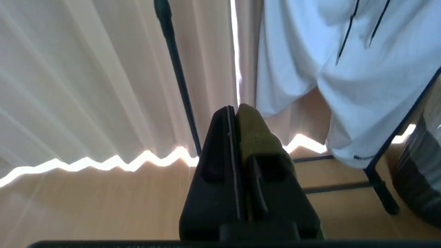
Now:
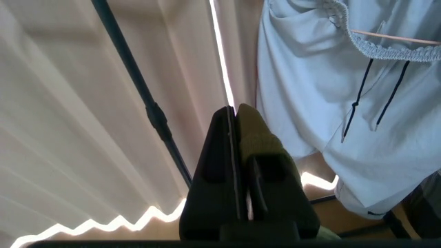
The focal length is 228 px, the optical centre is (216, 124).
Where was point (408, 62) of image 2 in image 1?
out of view
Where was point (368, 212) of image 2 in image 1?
[354, 156]
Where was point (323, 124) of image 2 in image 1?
[321, 46]
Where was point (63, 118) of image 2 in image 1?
[74, 30]
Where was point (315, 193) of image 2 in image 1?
[306, 153]
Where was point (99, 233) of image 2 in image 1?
[94, 171]
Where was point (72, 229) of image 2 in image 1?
[69, 164]
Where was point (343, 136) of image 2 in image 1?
[338, 56]
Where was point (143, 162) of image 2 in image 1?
[145, 92]
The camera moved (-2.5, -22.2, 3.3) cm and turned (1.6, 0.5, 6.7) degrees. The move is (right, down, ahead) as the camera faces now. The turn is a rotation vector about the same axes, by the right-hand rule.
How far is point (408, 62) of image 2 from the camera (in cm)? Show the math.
Same point in image 1: out of view, so can't triangulate
Depth ~ 37.6 cm
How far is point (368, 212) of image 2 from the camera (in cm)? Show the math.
Same point in image 1: (354, 156)
Lens distortion: small
Without the rotation = (354, 156) rotated by (-1.6, -0.5, -6.7) degrees = (355, 146)
Parallax in y = 146 - 212 = -66 px
Pixels from centre = 146 - 124 = 22 px
Depth = (focal length * move down - pixels from centre * move ahead) / parallax = (228 * (-22.2) - 22 * 3.3) / (-66) = (-5061.6 - 72.6) / (-66) = -5134.2 / (-66) = 77.8 cm
